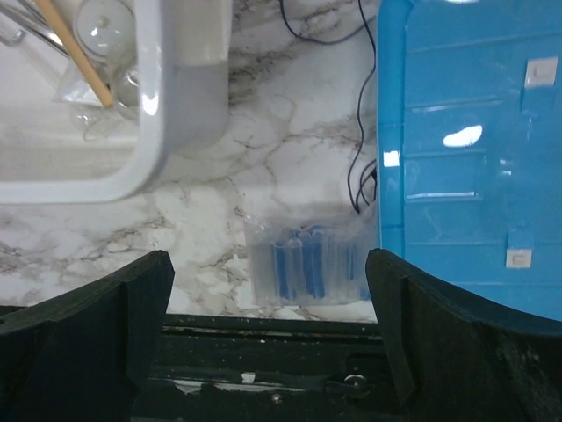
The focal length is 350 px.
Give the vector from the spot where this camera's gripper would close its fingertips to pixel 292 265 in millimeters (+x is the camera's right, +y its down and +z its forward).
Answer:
(15, 31, 184)

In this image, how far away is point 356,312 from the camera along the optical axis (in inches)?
14.55

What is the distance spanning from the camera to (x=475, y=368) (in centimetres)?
6.7

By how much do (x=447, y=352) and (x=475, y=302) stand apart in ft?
0.052

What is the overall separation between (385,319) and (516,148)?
0.756 feet

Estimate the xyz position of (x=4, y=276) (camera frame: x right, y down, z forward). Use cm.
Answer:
(-35.5, 8.1, 43.4)

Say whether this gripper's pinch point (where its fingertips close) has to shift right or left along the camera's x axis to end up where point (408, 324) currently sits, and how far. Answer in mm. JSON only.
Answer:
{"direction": "right", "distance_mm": 44}

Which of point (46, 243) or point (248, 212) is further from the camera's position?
point (46, 243)

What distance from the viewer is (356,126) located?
324mm

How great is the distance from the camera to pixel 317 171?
34.0 cm

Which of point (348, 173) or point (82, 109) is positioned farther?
point (82, 109)

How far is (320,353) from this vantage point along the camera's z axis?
389mm

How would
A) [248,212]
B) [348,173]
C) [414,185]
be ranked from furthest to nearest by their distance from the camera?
[248,212] > [348,173] > [414,185]

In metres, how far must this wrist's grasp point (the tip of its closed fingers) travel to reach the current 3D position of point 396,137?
0.198

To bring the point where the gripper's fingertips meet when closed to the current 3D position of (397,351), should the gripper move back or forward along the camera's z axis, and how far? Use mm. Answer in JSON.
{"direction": "back", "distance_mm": 35}

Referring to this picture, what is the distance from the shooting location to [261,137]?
0.341m

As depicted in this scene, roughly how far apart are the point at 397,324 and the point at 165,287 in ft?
0.297

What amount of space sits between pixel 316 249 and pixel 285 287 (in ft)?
0.164

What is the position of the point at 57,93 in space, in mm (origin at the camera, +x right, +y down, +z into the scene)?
(-238, -125, 358)

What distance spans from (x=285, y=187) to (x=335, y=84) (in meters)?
0.108

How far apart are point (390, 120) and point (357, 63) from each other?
2.51 inches

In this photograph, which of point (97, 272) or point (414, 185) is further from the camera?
point (97, 272)

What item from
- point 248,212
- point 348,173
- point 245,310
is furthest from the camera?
point 245,310

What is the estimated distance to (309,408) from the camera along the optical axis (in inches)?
15.92

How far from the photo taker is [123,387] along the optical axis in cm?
10.3

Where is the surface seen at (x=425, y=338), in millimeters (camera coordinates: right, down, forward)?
(38, 33, 91)

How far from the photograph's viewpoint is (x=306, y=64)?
31.8 centimetres
